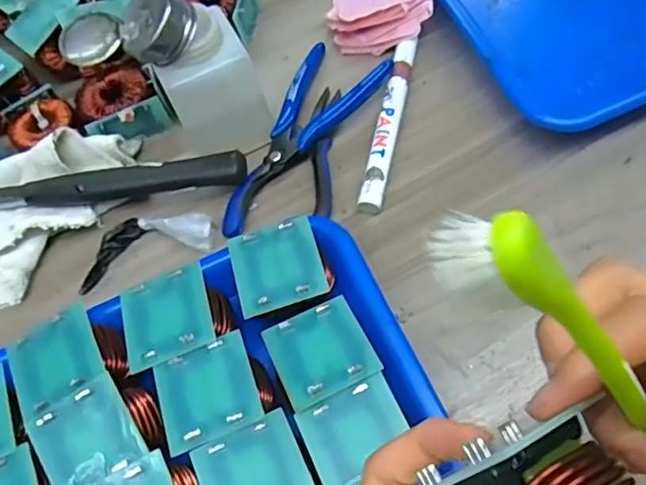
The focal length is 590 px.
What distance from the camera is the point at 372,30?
0.423 m

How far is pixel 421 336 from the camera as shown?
12.98 inches

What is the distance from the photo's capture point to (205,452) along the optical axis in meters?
0.271

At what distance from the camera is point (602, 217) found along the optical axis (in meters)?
0.350

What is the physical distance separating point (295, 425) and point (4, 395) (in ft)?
0.472

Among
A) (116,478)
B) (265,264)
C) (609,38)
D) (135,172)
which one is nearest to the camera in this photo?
(116,478)

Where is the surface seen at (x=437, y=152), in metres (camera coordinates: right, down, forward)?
(0.077, -0.060, 0.386)

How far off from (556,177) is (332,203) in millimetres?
144

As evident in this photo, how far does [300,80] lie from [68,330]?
219mm

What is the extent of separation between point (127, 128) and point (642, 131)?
13.52 inches

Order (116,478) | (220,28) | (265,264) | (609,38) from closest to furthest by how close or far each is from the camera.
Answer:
(116,478)
(265,264)
(220,28)
(609,38)

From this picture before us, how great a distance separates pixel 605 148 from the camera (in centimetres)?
37.1

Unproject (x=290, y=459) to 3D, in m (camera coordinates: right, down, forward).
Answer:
(-0.014, 0.096, 0.265)

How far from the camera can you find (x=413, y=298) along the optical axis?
33.9 cm

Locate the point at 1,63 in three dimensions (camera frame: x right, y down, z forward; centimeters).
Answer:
(-21.1, -11.8, 40.7)

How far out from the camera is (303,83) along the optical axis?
0.414 m

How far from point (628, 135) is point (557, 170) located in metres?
0.059

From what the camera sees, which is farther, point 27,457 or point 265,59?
point 265,59

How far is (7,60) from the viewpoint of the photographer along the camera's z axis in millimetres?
408

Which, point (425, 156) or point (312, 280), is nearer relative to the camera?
point (312, 280)

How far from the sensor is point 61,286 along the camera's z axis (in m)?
0.379

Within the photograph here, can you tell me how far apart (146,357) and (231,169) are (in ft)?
0.420

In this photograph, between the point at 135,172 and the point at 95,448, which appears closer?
the point at 95,448
